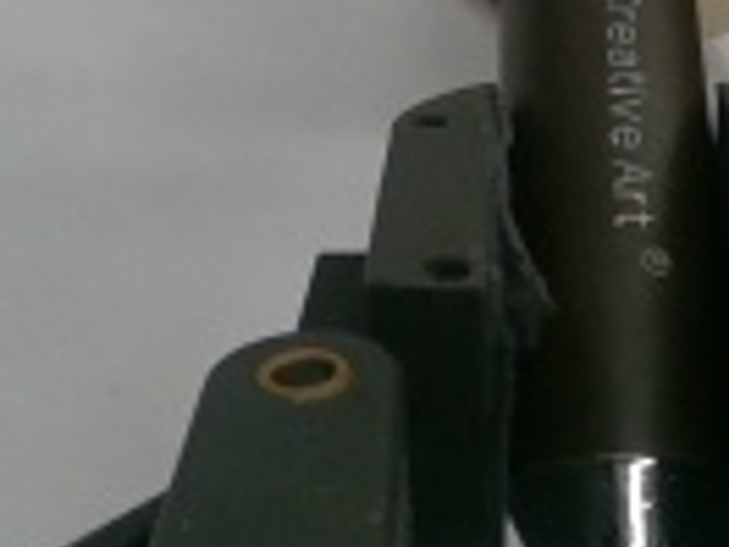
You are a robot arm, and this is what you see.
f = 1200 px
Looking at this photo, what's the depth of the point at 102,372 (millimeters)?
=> About 176 millimeters.
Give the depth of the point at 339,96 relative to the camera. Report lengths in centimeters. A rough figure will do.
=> 23 centimeters from the camera.
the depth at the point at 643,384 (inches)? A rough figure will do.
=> It's 3 inches away.
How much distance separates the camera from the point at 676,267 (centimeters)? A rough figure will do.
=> Maybe 8 centimeters.
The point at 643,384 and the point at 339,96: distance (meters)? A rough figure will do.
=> Estimated: 0.15 meters.
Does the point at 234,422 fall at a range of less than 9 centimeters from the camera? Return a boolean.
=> True
